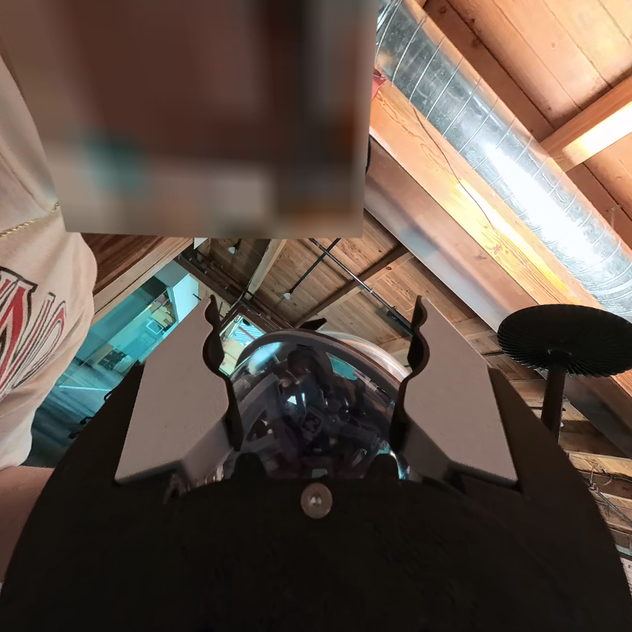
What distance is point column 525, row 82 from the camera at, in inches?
63.6 in
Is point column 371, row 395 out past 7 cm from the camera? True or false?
True
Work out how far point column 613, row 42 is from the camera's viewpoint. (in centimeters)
136.2 cm
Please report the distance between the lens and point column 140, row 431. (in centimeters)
6.5 cm
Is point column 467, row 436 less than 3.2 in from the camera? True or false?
True
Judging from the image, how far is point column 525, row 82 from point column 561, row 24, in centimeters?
24.5 cm
